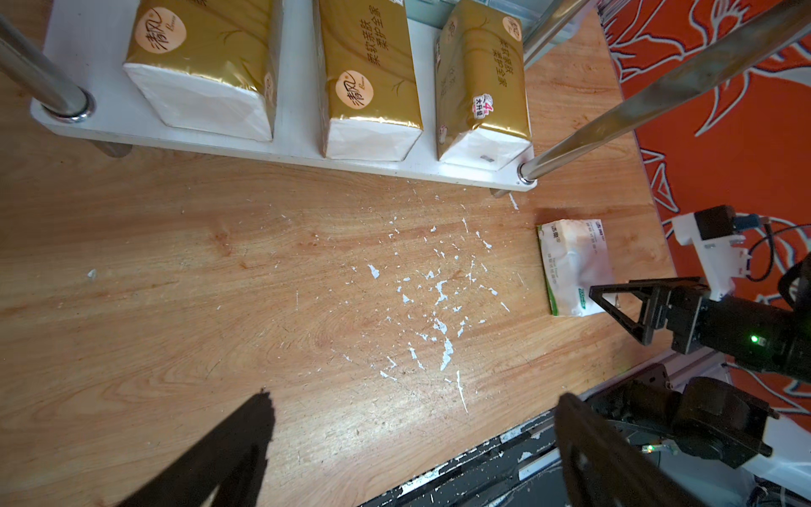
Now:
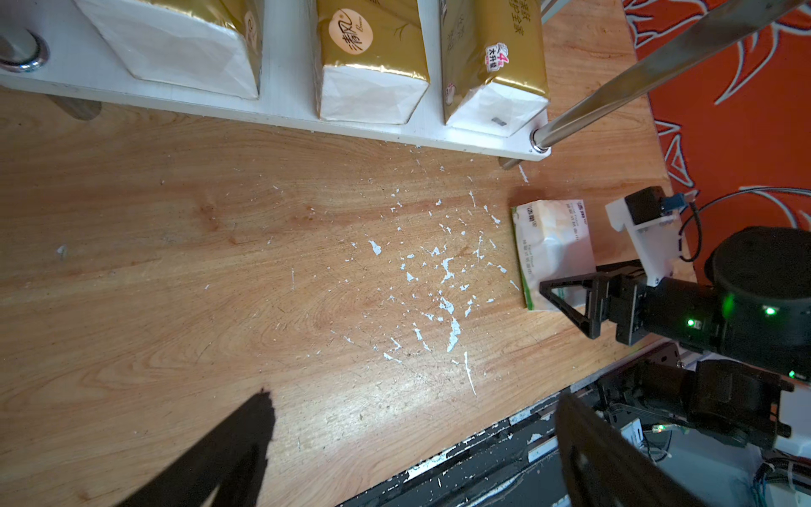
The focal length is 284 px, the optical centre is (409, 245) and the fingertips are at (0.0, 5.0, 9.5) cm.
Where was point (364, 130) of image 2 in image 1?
[365, 167]
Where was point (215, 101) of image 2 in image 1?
[234, 143]
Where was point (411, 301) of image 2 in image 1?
[406, 322]
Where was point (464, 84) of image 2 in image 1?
[454, 127]
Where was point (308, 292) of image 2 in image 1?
[311, 313]
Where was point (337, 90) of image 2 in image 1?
[342, 136]
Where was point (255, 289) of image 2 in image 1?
[262, 309]
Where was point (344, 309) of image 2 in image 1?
[343, 329]
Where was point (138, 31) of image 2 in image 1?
[175, 93]
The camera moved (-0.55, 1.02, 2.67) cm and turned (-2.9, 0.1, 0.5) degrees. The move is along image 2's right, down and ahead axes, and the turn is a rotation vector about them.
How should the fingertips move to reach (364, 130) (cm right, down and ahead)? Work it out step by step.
In image 1: (365, 167)
Lens distortion: small, but non-square pixels can throw off triangulation
Depth ~ 27.7 cm
Right of the camera ~ -4.4 cm
Down from the camera ~ -10.5 cm
Offset = (right, down, depth) - fingertips = (-4.4, -10.5, 27.7) - (0.0, 5.0, 9.5) = (-4.4, -15.5, 18.2) cm
If I closed now, would that point be between the fingertips? no
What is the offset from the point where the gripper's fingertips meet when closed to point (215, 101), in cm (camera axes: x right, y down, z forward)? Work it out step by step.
In image 1: (234, 143)
Lens distortion: small
Corrected for the turn = (234, 143) rotated by (2.9, -0.1, -0.5) degrees = (229, 128)
Parallax in y = 128 - 101 = 27 px
Pixels from centre = 128 - 245 = -117 px
Depth = (focal length * move down - pixels from centre * move ahead) / parallax = (284 * 1.02 - (-117) * 2.67) / 27 = (289.68 - (-312.39)) / 27 = 602.07 / 27 = 22.3 cm
Right of the camera ~ -15.3 cm
Down from the camera ~ -10.6 cm
Offset = (right, down, depth) - fingertips = (-15.3, -10.6, 22.3) - (0.0, 5.0, 9.5) = (-15.3, -15.6, 12.8) cm
If I closed now, would that point be between the fingertips? no
